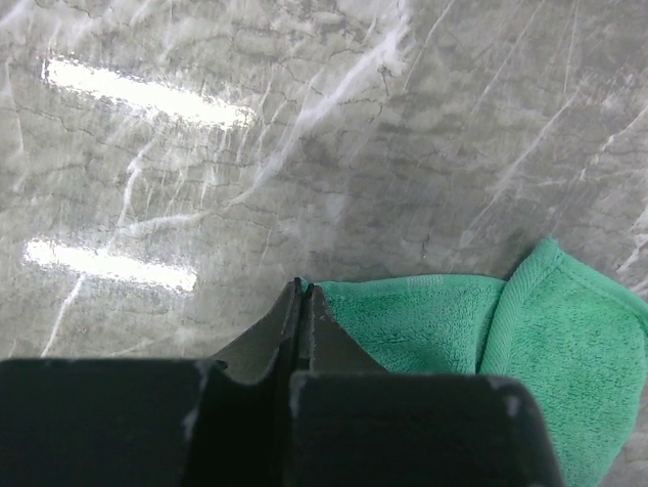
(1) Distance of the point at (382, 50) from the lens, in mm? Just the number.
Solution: 138
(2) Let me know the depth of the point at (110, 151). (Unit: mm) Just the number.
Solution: 134
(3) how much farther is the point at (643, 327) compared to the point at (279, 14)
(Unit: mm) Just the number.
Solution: 37
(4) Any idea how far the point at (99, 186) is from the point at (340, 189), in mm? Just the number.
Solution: 84
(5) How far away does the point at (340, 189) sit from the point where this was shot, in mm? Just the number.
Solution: 147
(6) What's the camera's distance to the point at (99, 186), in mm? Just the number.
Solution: 136
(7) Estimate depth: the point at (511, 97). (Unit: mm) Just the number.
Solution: 147
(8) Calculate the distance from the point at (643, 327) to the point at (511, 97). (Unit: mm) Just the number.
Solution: 113
